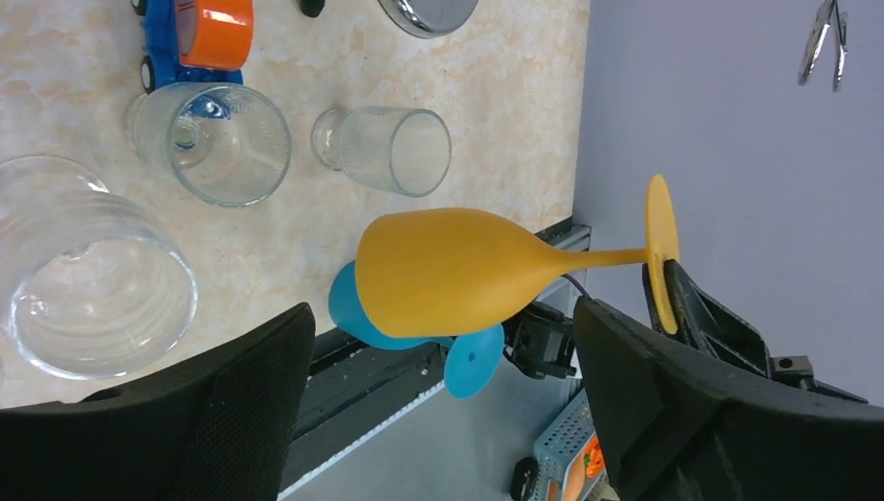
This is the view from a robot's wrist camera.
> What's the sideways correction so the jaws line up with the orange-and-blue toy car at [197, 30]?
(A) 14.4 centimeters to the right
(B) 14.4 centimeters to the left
(B) 14.4 centimeters to the left
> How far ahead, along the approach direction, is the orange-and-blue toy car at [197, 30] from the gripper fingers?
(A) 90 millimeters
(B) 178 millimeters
(B) 178 millimeters
